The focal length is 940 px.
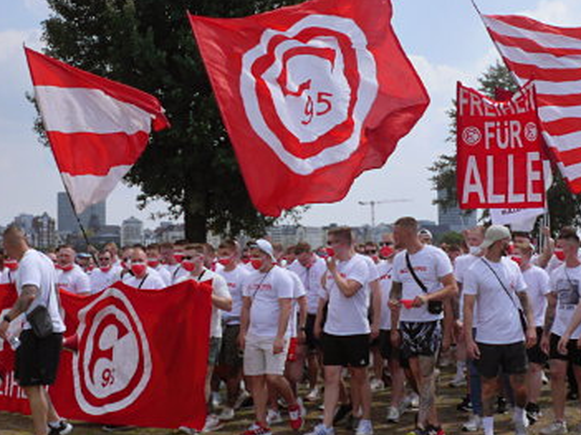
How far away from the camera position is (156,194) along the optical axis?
28.2 m

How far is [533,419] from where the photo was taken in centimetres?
1148

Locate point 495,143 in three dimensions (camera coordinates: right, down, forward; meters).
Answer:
(2.72, -1.00, 12.69)

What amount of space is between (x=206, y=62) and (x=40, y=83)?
268 cm

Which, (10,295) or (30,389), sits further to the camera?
(10,295)

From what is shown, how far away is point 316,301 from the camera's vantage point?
1305cm

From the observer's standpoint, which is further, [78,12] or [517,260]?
[78,12]

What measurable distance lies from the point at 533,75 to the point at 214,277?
4.71 metres

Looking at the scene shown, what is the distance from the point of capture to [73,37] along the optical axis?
2713 centimetres

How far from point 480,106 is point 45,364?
6.71 metres

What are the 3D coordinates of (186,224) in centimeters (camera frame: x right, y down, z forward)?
(-323, 20, 2892)

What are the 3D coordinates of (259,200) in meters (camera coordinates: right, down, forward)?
(-0.32, -0.17, 9.55)

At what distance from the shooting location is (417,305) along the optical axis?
10.2 metres

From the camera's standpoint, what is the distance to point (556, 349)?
34.5ft

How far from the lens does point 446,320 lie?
10.5m

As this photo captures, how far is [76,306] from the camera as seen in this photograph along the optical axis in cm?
1130

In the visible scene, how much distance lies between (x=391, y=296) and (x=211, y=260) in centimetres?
520

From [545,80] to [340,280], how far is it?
379cm

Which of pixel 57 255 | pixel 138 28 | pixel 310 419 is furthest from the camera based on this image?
pixel 138 28

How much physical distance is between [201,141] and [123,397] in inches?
621

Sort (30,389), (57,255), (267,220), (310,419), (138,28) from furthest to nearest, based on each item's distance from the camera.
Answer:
1. (267,220)
2. (138,28)
3. (57,255)
4. (310,419)
5. (30,389)

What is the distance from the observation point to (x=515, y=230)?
1502 centimetres
